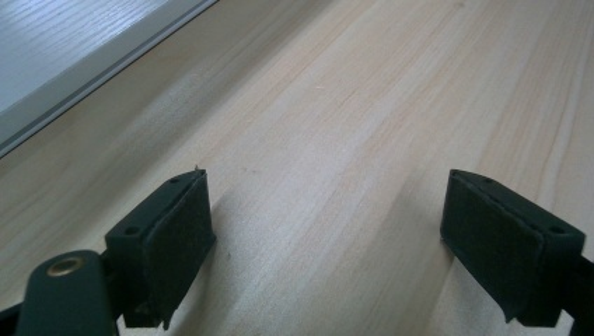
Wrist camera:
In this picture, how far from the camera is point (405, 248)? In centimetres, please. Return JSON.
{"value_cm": 10.3}
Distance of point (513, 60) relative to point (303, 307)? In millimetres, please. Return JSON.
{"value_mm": 152}
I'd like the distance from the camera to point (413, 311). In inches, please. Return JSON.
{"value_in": 3.7}
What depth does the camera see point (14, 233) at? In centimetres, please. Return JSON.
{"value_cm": 10.4}
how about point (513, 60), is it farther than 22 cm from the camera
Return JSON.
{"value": false}
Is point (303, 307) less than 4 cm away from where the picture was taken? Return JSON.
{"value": false}
